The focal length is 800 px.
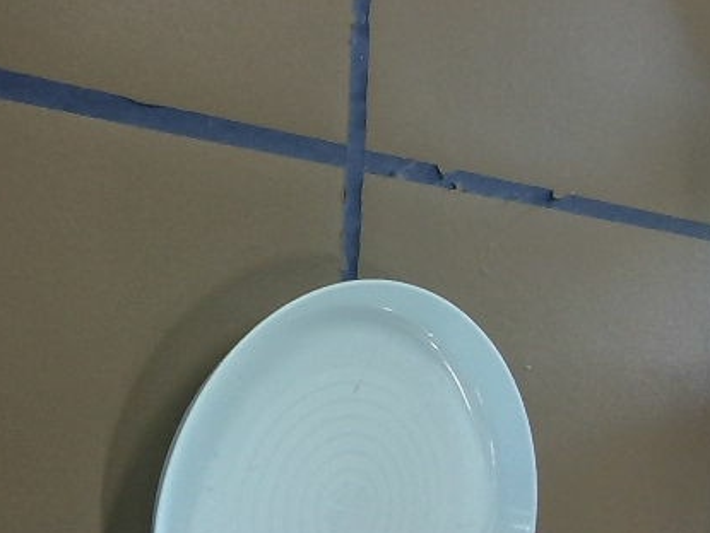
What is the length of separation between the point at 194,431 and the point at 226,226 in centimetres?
7.7

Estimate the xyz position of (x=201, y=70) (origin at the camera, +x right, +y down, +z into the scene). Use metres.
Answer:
(-0.058, -0.073, 0.294)

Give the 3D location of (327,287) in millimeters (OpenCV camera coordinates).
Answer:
(-10, 8, 303)

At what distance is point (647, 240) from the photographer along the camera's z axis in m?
0.467

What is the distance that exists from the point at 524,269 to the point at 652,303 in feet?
0.359

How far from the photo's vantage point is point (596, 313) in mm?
435

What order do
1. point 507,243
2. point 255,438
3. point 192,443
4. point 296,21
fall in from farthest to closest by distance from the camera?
point 507,243 > point 296,21 > point 255,438 > point 192,443

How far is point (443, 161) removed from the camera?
1.214 ft

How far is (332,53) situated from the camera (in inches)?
13.10

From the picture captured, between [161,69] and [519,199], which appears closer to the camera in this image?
[161,69]

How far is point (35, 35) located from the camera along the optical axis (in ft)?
0.838

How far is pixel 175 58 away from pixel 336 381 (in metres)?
0.141

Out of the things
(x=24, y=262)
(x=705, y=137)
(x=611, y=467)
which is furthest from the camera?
(x=705, y=137)

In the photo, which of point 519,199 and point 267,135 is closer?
point 267,135

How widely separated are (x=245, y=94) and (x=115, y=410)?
12.9 cm

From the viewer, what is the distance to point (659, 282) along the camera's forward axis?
0.472 m

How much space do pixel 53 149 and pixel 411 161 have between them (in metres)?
0.160

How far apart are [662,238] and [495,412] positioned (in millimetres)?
177

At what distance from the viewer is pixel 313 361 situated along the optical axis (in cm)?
31.6

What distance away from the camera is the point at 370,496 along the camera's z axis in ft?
1.093

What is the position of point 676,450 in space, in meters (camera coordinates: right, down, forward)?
(0.184, 0.106, 0.476)

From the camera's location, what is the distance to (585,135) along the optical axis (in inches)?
17.18
